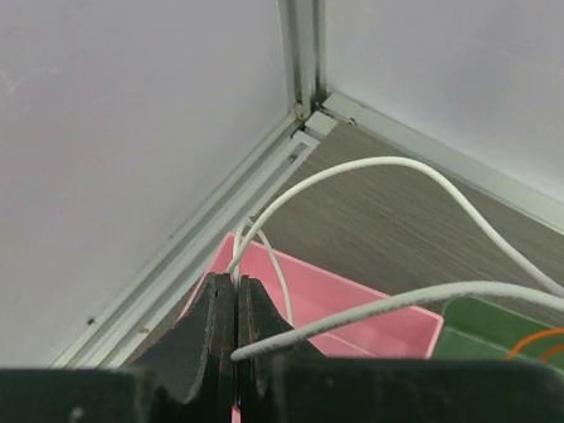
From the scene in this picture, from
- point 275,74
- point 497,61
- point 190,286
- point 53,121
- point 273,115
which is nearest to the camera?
point 53,121

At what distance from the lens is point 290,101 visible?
0.52m

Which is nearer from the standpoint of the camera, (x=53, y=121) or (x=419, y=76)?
(x=53, y=121)

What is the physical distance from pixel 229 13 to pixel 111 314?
27.1 centimetres

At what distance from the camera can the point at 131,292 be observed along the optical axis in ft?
1.44

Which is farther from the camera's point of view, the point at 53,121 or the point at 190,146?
the point at 190,146

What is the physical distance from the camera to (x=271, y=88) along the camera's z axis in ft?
1.59

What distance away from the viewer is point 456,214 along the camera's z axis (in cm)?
41.7

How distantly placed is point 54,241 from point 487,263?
1.074 feet

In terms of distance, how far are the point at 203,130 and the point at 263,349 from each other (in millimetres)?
361

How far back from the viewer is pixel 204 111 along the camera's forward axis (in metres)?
0.42

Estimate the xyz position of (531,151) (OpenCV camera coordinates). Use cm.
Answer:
(19.9, -4.8, 41.1)

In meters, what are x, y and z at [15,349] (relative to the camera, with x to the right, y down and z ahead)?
(-0.210, 0.109, 0.370)

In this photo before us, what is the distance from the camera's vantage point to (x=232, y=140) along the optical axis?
0.48 metres

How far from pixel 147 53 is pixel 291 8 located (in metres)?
0.15

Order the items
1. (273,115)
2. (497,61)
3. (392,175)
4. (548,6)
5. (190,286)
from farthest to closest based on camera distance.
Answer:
(273,115)
(392,175)
(190,286)
(497,61)
(548,6)

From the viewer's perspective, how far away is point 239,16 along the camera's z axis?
15.49 inches

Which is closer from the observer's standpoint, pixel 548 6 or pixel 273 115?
pixel 548 6

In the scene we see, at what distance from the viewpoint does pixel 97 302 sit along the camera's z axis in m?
0.43

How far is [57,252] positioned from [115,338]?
0.09 metres

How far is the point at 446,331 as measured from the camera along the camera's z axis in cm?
36.1

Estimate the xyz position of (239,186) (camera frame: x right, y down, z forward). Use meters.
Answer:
(-0.042, -0.024, 0.480)

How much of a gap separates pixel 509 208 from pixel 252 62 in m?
0.25
